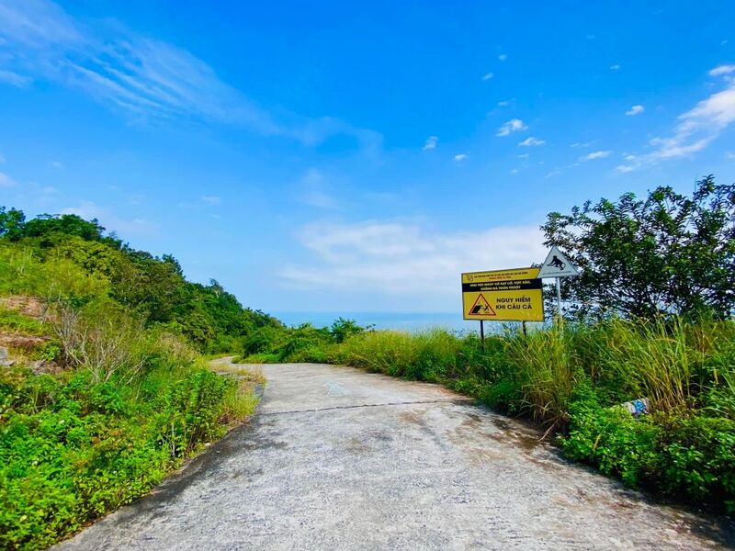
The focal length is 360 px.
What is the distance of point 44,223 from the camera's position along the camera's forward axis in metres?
20.2

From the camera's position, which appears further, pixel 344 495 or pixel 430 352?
pixel 430 352

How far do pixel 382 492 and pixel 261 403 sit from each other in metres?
3.35

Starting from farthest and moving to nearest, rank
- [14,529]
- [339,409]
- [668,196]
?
[668,196], [339,409], [14,529]

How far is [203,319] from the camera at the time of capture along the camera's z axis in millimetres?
24031

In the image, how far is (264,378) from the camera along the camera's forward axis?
7715 millimetres

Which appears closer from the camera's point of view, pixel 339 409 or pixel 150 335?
pixel 339 409

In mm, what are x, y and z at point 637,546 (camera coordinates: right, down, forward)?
(1613, 1624, 2143)

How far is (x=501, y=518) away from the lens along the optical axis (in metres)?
2.44

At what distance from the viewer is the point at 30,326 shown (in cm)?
601

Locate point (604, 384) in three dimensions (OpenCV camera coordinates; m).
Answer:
(2.87, 1.32, 4.33)

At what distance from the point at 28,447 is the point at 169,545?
58.5 inches

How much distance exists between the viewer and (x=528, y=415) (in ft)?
15.3

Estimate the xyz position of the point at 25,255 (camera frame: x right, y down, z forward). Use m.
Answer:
(-9.91, -0.57, 10.38)

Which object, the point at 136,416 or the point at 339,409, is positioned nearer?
the point at 136,416

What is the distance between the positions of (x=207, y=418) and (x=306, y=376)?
4661 mm

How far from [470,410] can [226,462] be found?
10.6ft

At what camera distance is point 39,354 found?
17.3 ft

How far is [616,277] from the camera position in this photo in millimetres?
6703

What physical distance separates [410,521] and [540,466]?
5.03 ft

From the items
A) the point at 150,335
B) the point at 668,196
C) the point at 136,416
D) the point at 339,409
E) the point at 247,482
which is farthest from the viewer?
the point at 150,335

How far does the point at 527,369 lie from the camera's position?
15.7ft

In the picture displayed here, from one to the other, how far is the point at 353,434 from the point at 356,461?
0.72 meters
